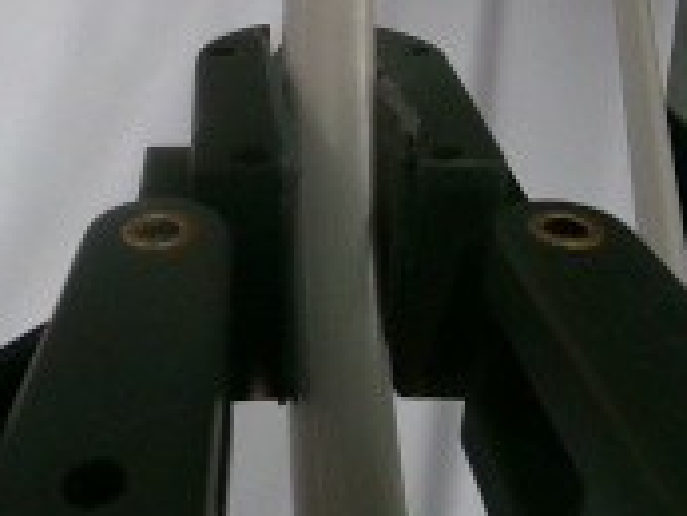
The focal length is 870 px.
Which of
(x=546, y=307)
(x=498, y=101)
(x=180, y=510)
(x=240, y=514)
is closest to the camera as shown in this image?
(x=180, y=510)

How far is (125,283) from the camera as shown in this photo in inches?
2.85

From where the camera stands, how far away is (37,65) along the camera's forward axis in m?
0.255

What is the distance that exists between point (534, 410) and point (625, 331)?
1.7 centimetres

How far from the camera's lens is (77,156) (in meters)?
0.254

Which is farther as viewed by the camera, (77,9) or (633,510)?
(77,9)

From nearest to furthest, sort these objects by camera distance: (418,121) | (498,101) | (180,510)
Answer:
(180,510) → (418,121) → (498,101)

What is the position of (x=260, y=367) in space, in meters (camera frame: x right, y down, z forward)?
(-0.009, 0.011, 0.092)

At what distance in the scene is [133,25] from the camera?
0.885ft

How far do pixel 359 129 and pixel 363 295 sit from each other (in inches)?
0.76

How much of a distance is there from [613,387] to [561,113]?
0.925ft

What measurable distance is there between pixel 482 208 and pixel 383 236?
0.012m

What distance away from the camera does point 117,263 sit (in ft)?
0.246

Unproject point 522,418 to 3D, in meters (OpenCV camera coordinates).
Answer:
(0.016, 0.015, 0.084)

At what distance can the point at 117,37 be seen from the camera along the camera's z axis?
26.7cm

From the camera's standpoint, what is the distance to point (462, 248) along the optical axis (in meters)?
0.089

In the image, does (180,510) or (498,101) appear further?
(498,101)

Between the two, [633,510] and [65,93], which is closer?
[633,510]

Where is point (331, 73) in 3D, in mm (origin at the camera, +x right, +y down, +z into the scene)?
(-1, -21, 97)

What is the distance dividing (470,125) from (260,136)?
23 mm

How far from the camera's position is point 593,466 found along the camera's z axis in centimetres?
6.4

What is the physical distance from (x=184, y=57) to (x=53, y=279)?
8.4cm

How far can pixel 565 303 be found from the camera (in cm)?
7.3
